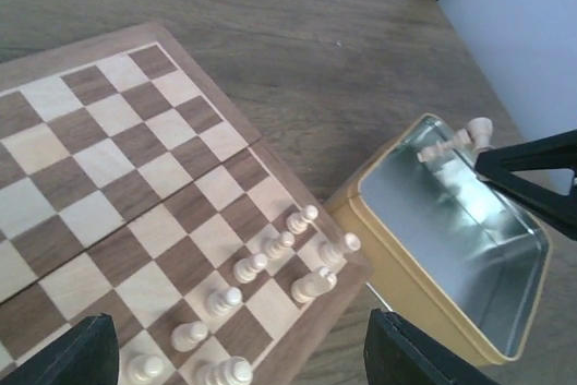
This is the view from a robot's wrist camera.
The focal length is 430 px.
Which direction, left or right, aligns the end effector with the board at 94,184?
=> left
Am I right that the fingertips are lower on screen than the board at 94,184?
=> yes
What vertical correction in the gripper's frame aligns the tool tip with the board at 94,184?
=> down by 1.8 inches
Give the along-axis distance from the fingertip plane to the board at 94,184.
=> about 7.1 inches
